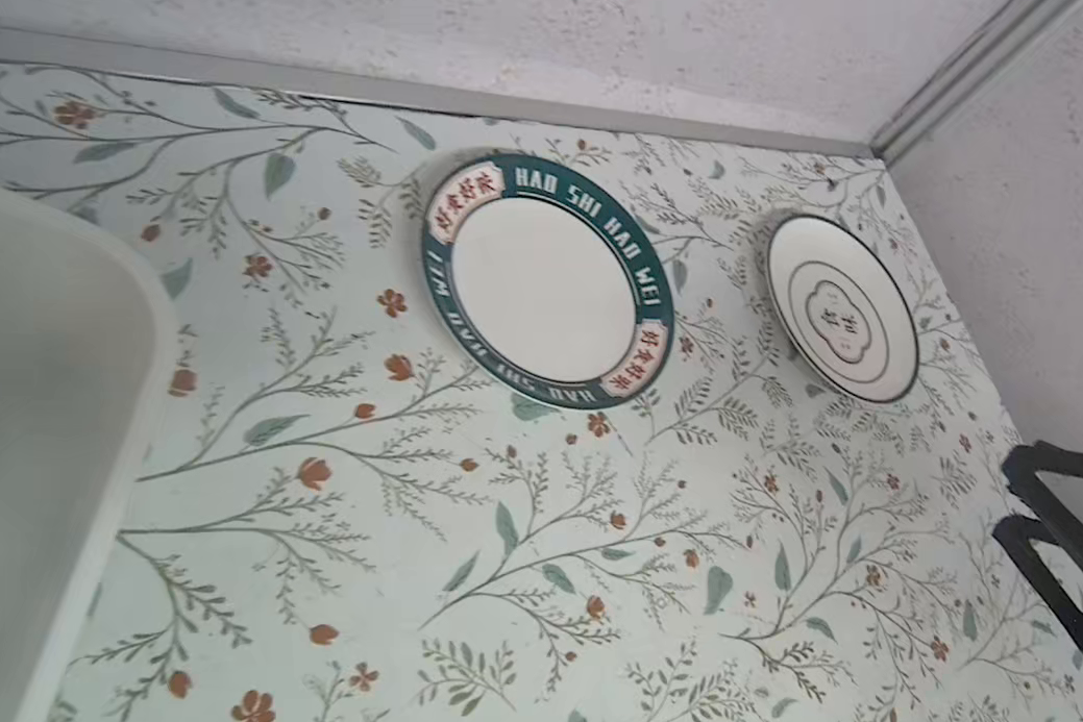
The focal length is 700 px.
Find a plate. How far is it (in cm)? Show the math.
Location: (550, 291)
Edges: (446, 181), (649, 384)
Span in pixels = sqrt((649 - 446)**2 + (384 - 181)**2) = 287 px
Physical span ~ 17.6 cm
Depth = focal length * physical span / span in pixels = 700 * 17.6 / 287 = 42.9 cm
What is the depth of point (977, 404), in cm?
70.2
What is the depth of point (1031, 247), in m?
0.754
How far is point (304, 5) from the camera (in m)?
0.435
